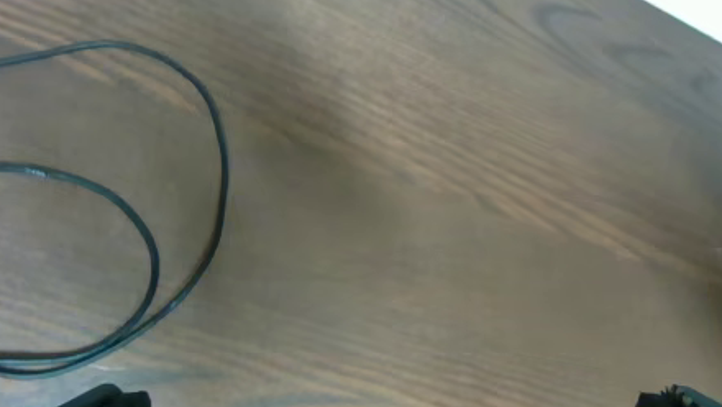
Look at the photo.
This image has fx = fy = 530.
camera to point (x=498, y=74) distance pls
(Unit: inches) Depth: 20.8 inches.
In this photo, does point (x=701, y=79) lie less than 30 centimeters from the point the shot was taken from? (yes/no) No.
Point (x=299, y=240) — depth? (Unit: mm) Point (x=299, y=240) sits about 409 millimeters away.
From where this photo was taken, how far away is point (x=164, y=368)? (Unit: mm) Depth: 352 millimeters.
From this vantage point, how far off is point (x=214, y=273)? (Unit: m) Close to 0.381 meters.
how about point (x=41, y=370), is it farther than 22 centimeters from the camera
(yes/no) Yes.
